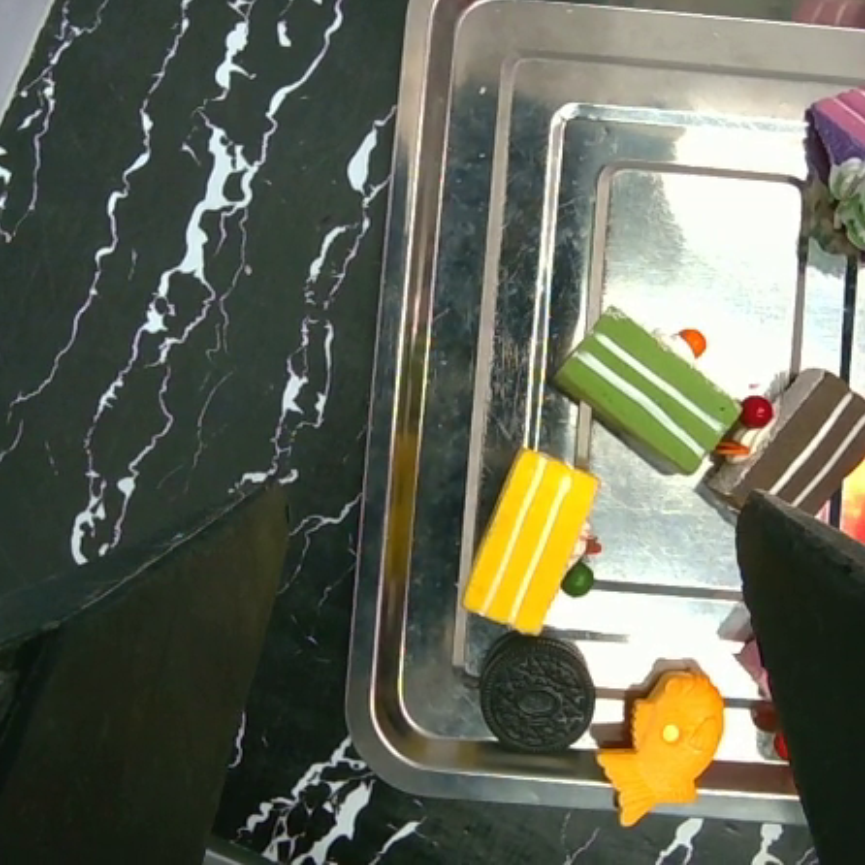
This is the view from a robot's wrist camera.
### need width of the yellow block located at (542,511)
Maybe 3.2cm.

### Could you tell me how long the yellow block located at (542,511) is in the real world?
My estimate is 6.4cm.

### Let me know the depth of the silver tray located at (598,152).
It's roughly 31.6cm from the lens.

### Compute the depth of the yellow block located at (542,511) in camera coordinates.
It's roughly 28.0cm from the lens.

